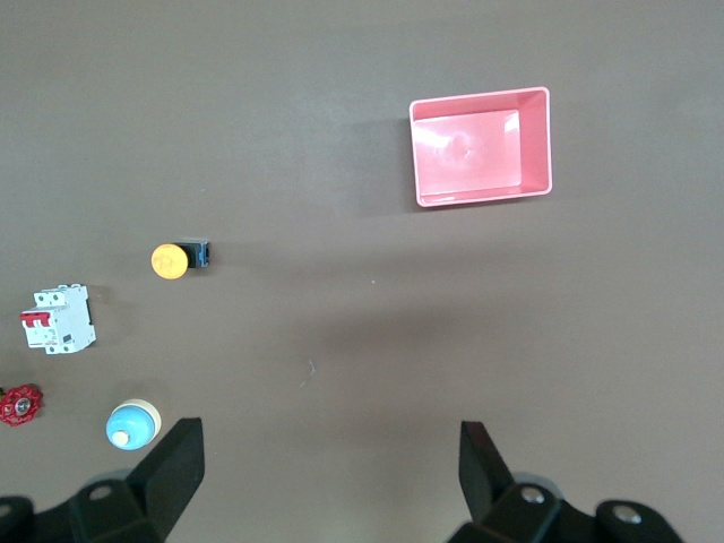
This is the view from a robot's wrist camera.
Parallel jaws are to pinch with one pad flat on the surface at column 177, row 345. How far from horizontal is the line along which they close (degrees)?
90 degrees
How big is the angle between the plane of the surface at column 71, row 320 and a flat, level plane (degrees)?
89 degrees
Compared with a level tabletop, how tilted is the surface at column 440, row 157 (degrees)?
1 degree
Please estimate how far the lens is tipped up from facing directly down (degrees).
11 degrees
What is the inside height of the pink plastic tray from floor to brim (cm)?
6.5 centimeters
